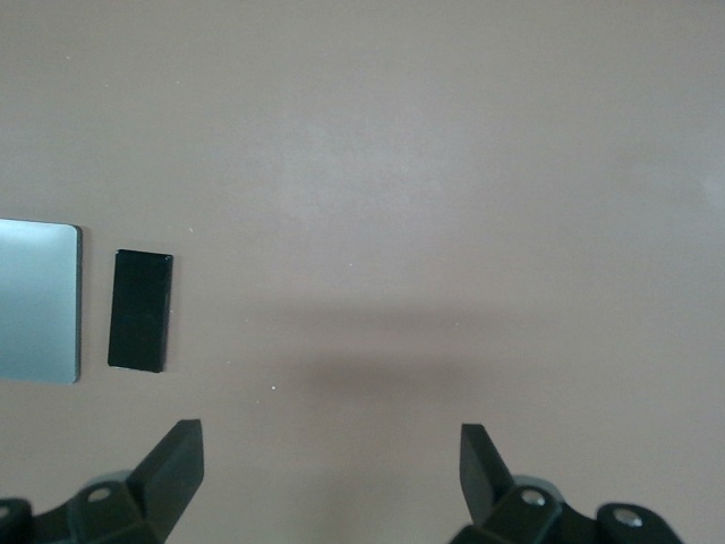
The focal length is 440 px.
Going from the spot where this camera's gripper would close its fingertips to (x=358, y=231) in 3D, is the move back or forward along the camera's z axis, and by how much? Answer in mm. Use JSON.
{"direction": "forward", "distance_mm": 403}

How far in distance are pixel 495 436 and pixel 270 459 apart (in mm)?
309

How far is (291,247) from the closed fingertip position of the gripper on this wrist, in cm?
42.5

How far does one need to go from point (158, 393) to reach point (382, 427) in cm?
30.7

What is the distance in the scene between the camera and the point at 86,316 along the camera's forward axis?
581 mm

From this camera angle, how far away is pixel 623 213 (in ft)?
1.84

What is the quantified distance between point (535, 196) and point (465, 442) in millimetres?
484

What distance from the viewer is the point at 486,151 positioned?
1.824 ft

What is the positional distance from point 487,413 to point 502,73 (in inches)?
17.38

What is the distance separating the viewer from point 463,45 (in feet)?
1.78

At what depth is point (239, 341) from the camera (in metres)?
0.58

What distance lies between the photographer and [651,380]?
58.3cm

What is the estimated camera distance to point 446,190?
1.841ft

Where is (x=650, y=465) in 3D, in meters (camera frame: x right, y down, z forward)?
(0.390, 0.262, 0.594)

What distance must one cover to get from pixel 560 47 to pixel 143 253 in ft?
1.94

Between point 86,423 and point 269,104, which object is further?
point 86,423

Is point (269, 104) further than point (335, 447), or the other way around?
point (335, 447)

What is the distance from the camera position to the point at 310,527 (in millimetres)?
606

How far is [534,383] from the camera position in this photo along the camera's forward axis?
0.58 metres

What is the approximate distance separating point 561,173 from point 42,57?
2.211 ft

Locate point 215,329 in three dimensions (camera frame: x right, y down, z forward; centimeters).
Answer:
(-19.9, 7.4, 58.1)

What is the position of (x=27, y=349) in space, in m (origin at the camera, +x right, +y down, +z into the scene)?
(-0.447, 0.101, 0.575)

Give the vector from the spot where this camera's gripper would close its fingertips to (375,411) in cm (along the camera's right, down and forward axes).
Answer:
(2.4, 12.6, 42.6)

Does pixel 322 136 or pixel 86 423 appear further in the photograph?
pixel 86 423

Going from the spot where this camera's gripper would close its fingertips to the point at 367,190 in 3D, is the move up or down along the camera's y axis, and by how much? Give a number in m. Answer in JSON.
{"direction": "up", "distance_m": 0.166}
